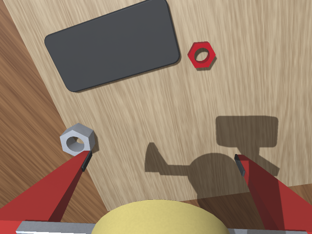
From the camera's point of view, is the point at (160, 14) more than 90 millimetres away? Yes.
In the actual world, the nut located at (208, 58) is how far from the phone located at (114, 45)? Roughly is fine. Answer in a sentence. Going straight from the nut located at (208, 58) to the phone located at (114, 45) covers 104 millimetres.
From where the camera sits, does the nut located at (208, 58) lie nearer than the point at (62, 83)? Yes.
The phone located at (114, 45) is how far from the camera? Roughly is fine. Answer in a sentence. The distance from the camera to the phone located at (114, 45) is 235 millimetres.
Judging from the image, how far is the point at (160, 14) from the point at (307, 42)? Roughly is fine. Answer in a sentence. The distance of the point at (160, 14) from the point at (307, 42) is about 162 millimetres.
